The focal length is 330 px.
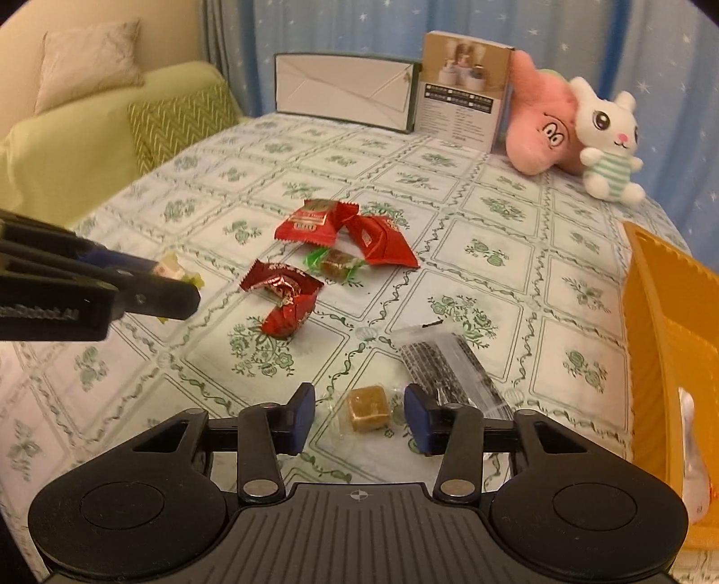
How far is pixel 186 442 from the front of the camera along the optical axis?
7.0 centimetres

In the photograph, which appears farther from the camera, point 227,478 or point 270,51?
point 270,51

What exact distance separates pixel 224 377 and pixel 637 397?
10.54 inches

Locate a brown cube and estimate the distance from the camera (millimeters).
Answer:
(367, 408), 164 millimeters

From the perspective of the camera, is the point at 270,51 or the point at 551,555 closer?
the point at 551,555

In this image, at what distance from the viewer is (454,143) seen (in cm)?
47.2

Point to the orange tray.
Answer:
(661, 324)

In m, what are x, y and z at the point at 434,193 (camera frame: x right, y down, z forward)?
(0.081, -0.125, 0.336)

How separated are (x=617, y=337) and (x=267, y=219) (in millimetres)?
324

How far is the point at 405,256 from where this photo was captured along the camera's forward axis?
0.256 m

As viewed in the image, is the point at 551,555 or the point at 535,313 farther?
the point at 535,313

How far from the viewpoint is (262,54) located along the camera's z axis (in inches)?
38.51

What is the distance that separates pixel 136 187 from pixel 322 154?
0.253 meters

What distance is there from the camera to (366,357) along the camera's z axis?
0.199 metres

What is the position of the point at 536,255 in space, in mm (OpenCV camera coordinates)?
(164, -51, 276)

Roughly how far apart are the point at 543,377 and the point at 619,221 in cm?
33.8

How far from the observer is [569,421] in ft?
0.549

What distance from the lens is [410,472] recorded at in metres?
0.152

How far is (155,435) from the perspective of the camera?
7.0cm
